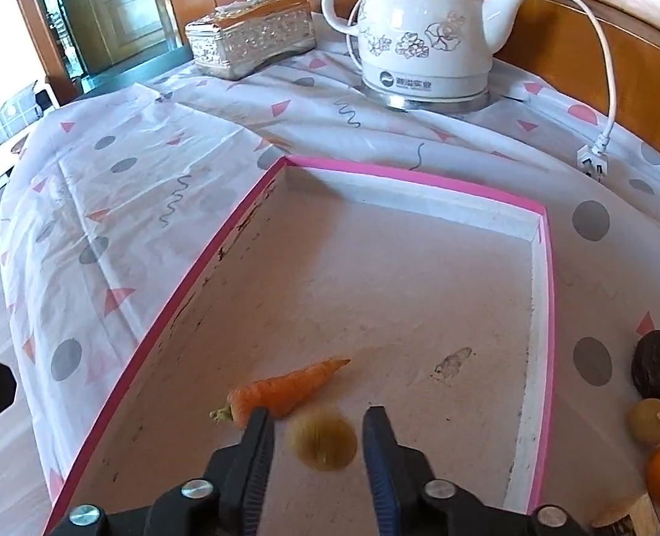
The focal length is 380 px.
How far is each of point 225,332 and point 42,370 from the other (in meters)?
0.15

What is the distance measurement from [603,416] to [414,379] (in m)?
0.11

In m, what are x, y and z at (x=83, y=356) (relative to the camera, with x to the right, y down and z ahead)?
(-0.159, 0.053, 0.203)

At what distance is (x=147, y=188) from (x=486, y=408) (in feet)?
1.07

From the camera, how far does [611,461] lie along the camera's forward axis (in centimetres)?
13.8

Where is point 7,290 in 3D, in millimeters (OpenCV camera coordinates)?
(-330, 10, 285)

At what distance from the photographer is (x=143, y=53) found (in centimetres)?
321.1

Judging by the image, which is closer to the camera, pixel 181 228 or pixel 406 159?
pixel 181 228

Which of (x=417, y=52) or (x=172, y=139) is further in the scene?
(x=172, y=139)

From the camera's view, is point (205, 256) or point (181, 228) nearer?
point (205, 256)

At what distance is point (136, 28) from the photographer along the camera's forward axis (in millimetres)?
3061

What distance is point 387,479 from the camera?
7.7cm

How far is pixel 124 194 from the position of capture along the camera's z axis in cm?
32.3

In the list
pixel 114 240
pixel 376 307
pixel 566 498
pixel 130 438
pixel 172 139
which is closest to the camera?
pixel 566 498

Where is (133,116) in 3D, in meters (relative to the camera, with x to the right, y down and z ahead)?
(-0.278, -0.229, 0.465)

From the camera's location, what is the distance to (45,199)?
0.35 m

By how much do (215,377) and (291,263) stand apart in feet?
0.28

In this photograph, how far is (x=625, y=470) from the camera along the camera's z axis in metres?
0.13

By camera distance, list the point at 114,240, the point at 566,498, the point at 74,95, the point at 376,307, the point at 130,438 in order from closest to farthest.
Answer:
the point at 566,498
the point at 130,438
the point at 376,307
the point at 114,240
the point at 74,95

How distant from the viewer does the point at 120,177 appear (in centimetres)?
34.7

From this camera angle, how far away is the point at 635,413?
5.69 inches

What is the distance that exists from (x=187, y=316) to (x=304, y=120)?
25.3 centimetres

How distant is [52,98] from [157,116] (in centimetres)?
180.1
